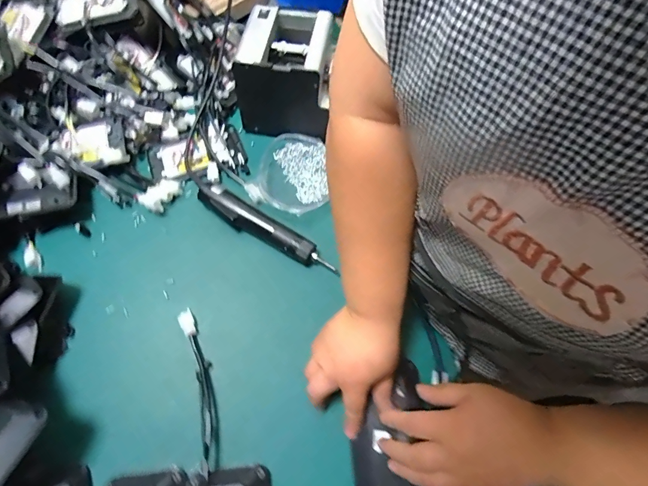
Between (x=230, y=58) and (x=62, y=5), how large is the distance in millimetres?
278

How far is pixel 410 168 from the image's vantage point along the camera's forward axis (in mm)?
333

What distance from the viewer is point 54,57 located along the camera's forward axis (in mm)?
574

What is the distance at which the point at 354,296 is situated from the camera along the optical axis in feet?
1.221

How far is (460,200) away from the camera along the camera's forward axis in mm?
263

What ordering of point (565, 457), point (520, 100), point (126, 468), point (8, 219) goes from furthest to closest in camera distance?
point (8, 219)
point (126, 468)
point (565, 457)
point (520, 100)

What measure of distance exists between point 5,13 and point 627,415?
3.054 ft

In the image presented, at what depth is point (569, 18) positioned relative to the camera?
0.166 metres

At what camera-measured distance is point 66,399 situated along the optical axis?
43.1 centimetres

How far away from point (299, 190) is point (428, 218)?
0.947ft

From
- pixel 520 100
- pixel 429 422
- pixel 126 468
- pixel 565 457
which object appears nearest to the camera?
pixel 520 100

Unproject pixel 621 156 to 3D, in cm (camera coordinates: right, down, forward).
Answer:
(12.8, -3.8, 17.7)

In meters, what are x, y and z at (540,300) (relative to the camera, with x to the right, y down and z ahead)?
(0.142, 0.038, 0.264)

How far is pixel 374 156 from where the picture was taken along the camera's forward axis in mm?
321

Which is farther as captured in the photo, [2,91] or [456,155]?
[2,91]

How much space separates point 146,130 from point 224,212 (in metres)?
0.220

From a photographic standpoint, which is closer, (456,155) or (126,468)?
(456,155)

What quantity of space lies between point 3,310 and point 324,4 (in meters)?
0.793

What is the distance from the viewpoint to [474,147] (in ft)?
0.732

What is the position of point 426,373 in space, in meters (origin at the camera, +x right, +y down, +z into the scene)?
(0.126, 0.164, 0.479)

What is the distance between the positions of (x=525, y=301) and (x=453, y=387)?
150 millimetres

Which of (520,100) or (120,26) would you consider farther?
(120,26)

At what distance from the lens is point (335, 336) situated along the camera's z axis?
40.8 cm
